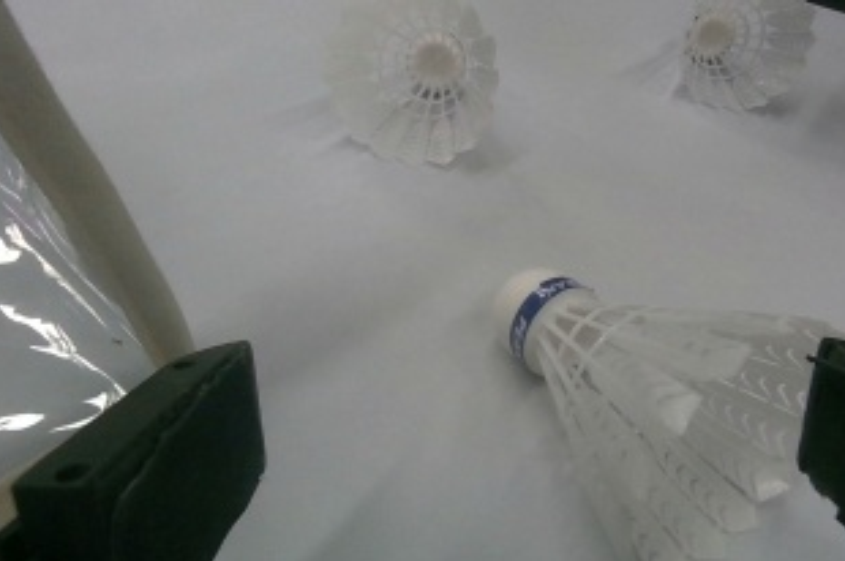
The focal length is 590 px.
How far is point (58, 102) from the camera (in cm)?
9.1
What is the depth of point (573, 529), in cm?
13.6
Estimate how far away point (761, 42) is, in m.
0.297
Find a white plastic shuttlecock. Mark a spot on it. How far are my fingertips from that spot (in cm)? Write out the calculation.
Where the fingertips would meet: at (522, 366), depth: about 11.4 cm
White plastic shuttlecock: at (412, 77), depth: about 22.9 cm
Ahead = object depth - fingertip depth = 22.9 - 11.4 = 11.5 cm
Right of the fingertips: about -3.3 cm
Down from the fingertips: about -10.4 cm
Straight-line distance = sqrt(ahead^2 + right^2 + down^2) = sqrt(11.5^2 + (-3.3)^2 + (-10.4)^2) = 15.9 cm
